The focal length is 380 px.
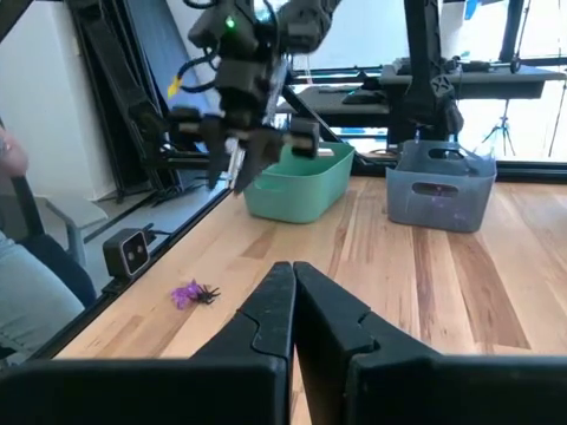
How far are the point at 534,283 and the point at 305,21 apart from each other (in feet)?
1.32

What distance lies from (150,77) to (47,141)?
91.7 centimetres

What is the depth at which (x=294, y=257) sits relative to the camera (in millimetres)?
487

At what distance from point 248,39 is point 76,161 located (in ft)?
9.29

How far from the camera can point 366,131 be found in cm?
118.9

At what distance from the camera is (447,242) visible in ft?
1.69

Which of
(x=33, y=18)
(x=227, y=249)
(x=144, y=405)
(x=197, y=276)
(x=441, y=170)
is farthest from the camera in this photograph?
(x=33, y=18)

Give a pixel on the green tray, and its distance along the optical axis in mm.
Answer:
(301, 178), 530 mm

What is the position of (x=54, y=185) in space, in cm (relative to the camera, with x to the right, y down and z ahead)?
(-181.2, -21.0, 292.2)

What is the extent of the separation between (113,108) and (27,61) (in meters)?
0.64

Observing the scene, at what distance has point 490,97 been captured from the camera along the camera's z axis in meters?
1.06

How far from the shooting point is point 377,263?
0.47 m

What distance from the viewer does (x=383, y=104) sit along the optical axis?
1.16m

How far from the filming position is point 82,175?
2863 mm

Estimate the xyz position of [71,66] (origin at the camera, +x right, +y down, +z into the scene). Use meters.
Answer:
(-1.514, -1.041, 2.636)

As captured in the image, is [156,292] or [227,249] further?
[227,249]

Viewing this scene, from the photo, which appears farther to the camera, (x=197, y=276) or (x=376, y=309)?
(x=197, y=276)

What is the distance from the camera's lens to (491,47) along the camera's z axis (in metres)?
1.39
